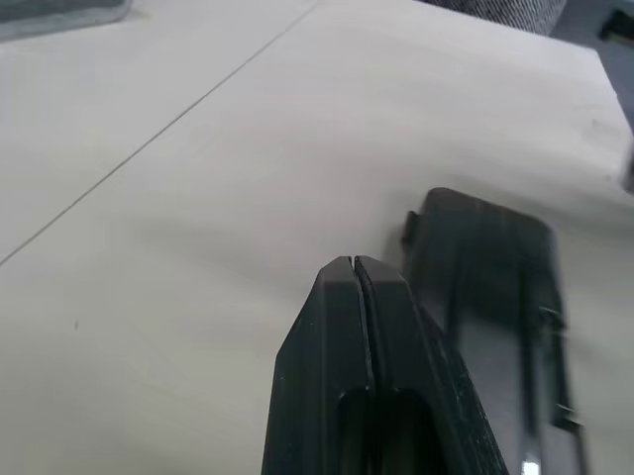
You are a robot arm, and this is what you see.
1. Which is the more distant of pixel (137, 160) and the case at (494, 288)? Reply in plain English.
Pixel (137, 160) is further away.
2. With pixel (458, 319) as zero, what's the depth of pixel (393, 257)? No need to be exact. Reply in plain English.
That's about 5cm.
3. Which lies at a shorter distance from the camera: pixel (526, 225) or pixel (530, 332)? Reply in plain English.
That would be pixel (530, 332).
